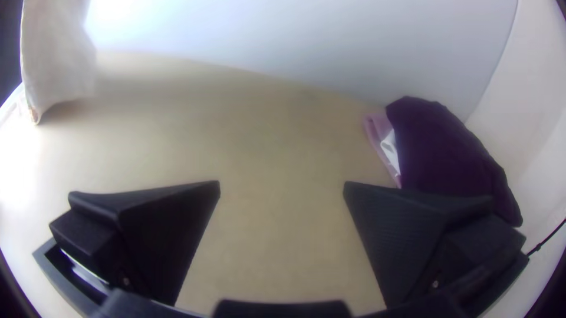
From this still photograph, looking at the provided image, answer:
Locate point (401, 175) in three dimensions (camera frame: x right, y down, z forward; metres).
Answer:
(0.166, 0.057, 0.247)

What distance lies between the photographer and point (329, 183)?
0.263 metres

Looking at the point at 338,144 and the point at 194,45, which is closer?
the point at 338,144

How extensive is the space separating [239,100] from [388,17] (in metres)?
0.423

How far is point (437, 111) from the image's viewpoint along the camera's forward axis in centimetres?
23.5

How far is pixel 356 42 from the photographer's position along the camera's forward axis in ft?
1.527

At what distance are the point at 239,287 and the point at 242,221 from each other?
0.243 ft

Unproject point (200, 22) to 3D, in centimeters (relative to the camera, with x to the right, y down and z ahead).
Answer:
(-24.2, -32.9, 49.0)

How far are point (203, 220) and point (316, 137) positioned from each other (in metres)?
0.260

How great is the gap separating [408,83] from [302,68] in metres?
0.322

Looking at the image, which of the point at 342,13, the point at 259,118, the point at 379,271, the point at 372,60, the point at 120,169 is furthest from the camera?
the point at 372,60

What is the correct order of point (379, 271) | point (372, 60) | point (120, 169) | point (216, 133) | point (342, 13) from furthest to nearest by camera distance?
point (372, 60)
point (342, 13)
point (216, 133)
point (120, 169)
point (379, 271)

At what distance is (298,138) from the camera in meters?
0.317

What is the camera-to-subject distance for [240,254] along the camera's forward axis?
17.5 cm

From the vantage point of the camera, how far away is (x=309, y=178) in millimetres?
265

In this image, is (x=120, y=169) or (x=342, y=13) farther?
(x=342, y=13)

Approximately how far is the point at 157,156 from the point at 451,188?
0.392 m

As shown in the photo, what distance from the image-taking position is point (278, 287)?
0.512 feet

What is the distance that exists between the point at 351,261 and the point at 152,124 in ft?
1.105

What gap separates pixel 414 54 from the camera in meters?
0.445

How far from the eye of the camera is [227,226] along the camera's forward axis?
195 millimetres

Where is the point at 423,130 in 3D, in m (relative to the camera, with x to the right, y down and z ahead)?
(0.191, -0.006, 0.230)

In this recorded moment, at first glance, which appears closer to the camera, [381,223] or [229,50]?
[381,223]
